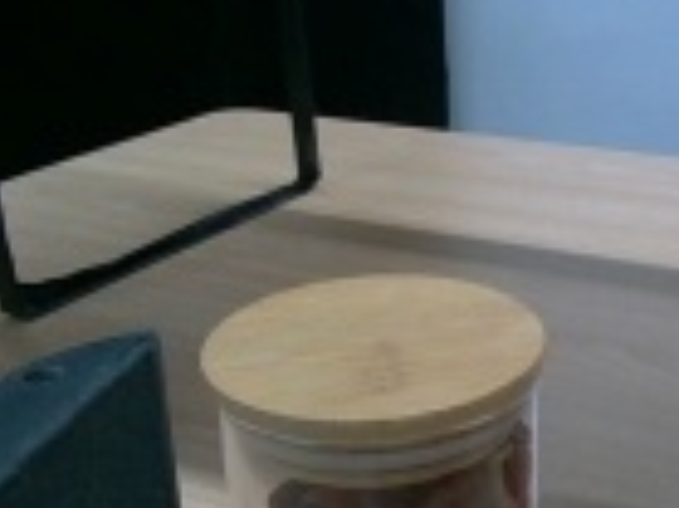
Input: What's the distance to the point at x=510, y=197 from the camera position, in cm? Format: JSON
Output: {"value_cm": 67.5}
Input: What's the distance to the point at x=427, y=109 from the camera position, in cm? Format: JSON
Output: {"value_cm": 187.1}
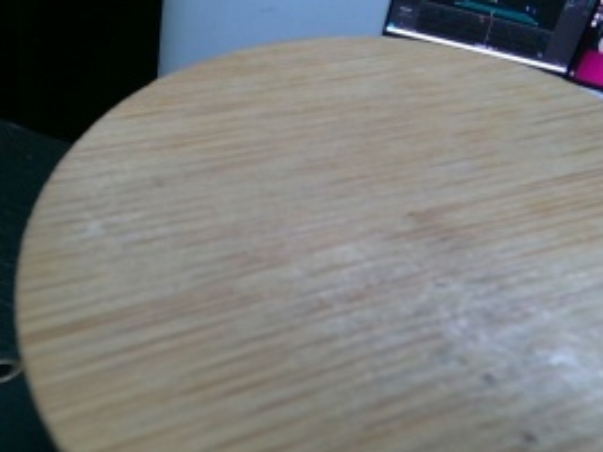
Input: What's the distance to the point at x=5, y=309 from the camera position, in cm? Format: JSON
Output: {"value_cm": 15.3}
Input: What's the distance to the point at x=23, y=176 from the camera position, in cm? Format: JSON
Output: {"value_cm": 23.4}
